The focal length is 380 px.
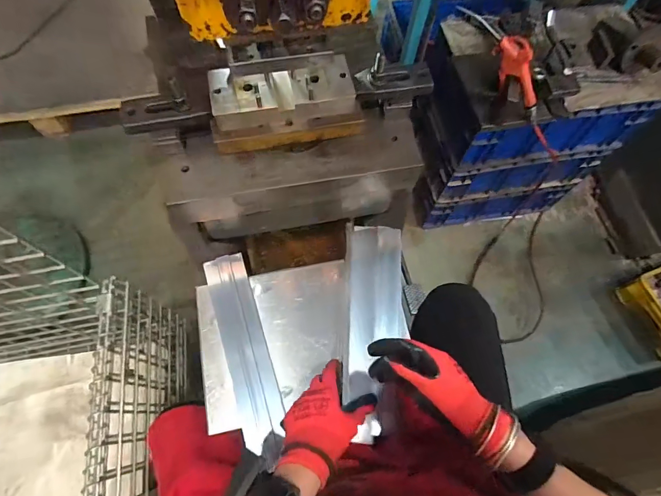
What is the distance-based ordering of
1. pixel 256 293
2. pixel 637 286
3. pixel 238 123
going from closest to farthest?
pixel 238 123, pixel 256 293, pixel 637 286

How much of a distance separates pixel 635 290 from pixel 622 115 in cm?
55.8

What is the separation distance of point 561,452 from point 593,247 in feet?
2.491

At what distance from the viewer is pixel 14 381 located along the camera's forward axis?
3.017 ft

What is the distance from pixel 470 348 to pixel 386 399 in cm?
14.4

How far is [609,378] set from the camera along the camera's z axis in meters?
1.111

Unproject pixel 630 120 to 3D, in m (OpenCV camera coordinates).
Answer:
(0.731, -0.310, 0.926)

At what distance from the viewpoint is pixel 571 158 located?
1046mm

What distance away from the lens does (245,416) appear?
0.549 m

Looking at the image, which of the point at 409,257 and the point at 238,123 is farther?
the point at 409,257

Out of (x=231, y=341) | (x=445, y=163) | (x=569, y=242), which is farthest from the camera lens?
(x=569, y=242)

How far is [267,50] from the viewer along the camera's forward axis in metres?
0.440

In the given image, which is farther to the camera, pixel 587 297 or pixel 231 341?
pixel 587 297

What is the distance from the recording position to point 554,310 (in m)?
1.219

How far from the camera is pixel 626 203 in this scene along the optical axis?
1.202m

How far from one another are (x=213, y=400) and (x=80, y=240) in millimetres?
925

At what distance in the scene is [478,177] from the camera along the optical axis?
104.4cm

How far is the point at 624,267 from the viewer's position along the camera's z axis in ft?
3.980

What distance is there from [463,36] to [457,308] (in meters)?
0.657

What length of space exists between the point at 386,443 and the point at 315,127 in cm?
44.2

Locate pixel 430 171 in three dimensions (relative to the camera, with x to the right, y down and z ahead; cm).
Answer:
(29.1, -22.3, 112.1)

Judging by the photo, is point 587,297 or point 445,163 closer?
point 445,163

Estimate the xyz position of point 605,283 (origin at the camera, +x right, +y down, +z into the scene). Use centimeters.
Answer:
(88.1, 11.5, 120.8)
